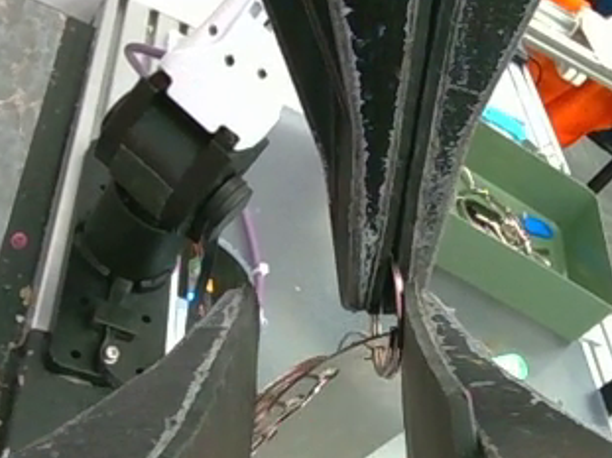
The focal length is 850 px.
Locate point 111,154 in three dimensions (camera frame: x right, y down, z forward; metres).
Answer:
(-0.108, -0.042, 0.475)

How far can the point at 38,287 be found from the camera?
0.53m

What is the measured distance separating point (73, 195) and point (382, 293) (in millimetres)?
463

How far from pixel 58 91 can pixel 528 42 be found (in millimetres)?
869

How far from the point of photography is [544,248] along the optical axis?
0.88 metres

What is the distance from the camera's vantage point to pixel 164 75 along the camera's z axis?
17.91 inches

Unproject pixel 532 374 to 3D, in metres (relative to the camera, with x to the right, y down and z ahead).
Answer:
(0.196, 0.125, 0.731)

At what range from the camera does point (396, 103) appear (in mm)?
129

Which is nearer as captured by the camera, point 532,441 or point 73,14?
point 532,441

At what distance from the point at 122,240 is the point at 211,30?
0.14m

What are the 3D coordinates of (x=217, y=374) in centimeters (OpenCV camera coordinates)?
(-1.1, 1.7, 10.3)

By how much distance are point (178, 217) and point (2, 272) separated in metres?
0.12

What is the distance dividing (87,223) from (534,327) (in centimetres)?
43.3

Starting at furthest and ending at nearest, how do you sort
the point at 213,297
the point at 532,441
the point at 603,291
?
the point at 603,291 → the point at 213,297 → the point at 532,441

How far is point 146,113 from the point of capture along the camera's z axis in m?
0.46

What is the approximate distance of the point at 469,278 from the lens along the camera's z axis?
2.497 feet

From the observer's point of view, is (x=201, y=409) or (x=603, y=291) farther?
(x=603, y=291)

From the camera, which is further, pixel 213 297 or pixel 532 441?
pixel 213 297

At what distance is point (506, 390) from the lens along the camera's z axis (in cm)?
9.6

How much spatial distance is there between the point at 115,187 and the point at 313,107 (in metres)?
0.37

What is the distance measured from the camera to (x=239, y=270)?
2.046 ft

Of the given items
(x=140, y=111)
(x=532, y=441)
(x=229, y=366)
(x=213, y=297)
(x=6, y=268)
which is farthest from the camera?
(x=213, y=297)

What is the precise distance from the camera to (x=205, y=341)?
0.12 metres
